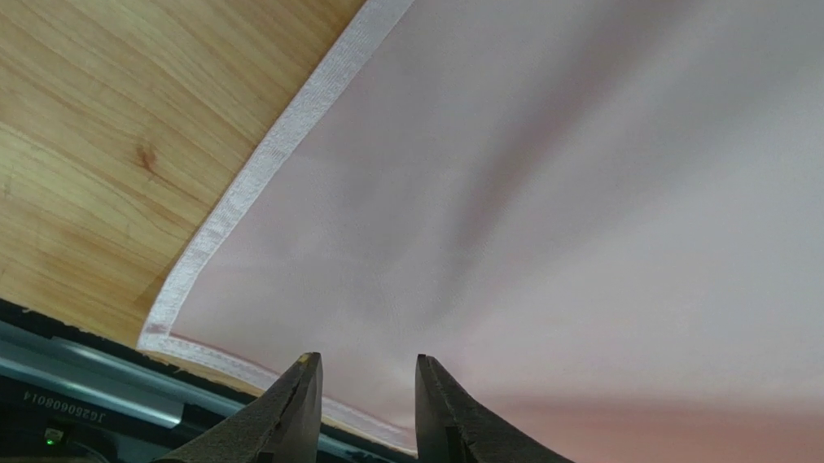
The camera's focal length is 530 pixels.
Input: How far off are the gripper fingertips from the pink cloth seen at [567, 209]?
Output: About 7.8 cm.
